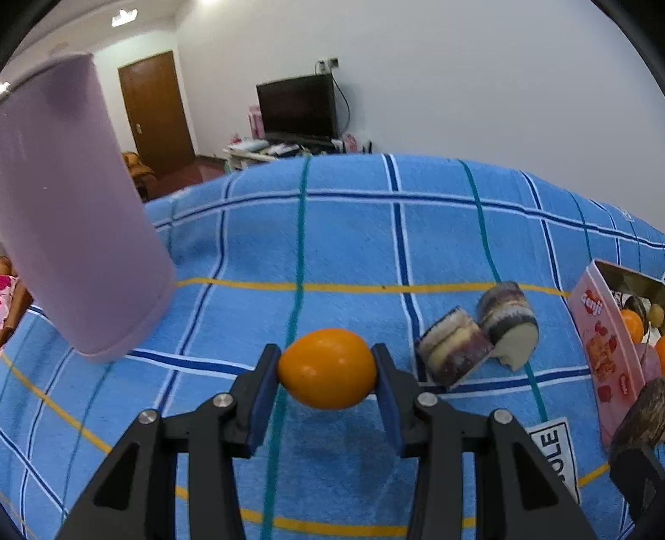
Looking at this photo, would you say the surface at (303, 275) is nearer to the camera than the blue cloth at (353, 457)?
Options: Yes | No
No
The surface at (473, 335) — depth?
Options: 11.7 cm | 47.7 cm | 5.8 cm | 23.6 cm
11.7 cm
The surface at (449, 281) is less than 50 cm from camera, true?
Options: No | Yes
Yes
